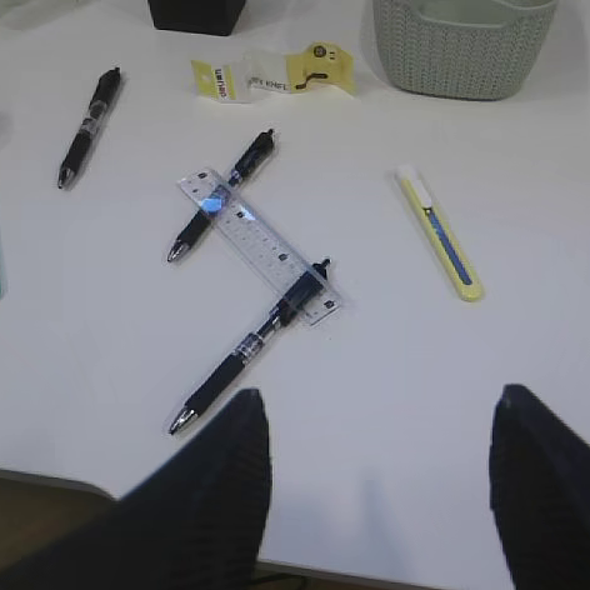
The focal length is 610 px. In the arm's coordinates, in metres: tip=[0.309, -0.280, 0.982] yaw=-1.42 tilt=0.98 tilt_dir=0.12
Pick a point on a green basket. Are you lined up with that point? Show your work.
Green basket: at (468, 43)
Where the gripper would land if lowered straight down: (354, 557)
Gap right in the image ≈ 0.087 m
Gap up in the image ≈ 0.366 m
Image right, in the arm's axes = (cos(yaw), sin(yaw)) = (cos(-1.42), sin(-1.42)) = (0.150, -0.989)
Image up, in the arm's axes = (-sin(yaw), cos(yaw)) = (0.989, 0.150)
Move = gap right * image right + gap up * image up = 0.087 * (0.150, -0.989) + 0.366 * (0.989, 0.150) = (0.375, -0.031) m
Goal = tip + move = (0.309, -0.280) + (0.375, -0.031) = (0.684, -0.311) m
Distance to move = sqrt(0.375^2 + (-0.031)^2) = 0.376 m
Lined up (within 0.02 m)? 0.376 >= 0.02, so no
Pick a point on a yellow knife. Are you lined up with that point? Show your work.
Yellow knife: at (443, 233)
Where the gripper would land if lowered straight down: (354, 557)
Gap right in the image ≈ 0.062 m
Gap up in the image ≈ 0.209 m
Image right, in the arm's axes = (cos(yaw), sin(yaw)) = (cos(-1.42), sin(-1.42)) = (0.150, -0.989)
Image up, in the arm's axes = (-sin(yaw), cos(yaw)) = (0.989, 0.150)
Move = gap right * image right + gap up * image up = 0.062 * (0.150, -0.989) + 0.209 * (0.989, 0.150) = (0.216, -0.030) m
Goal = tip + move = (0.309, -0.280) + (0.216, -0.030) = (0.525, -0.310) m
Distance to move = sqrt(0.216^2 + (-0.030)^2) = 0.218 m
Lined up (within 0.02 m)? 0.218 >= 0.02, so no
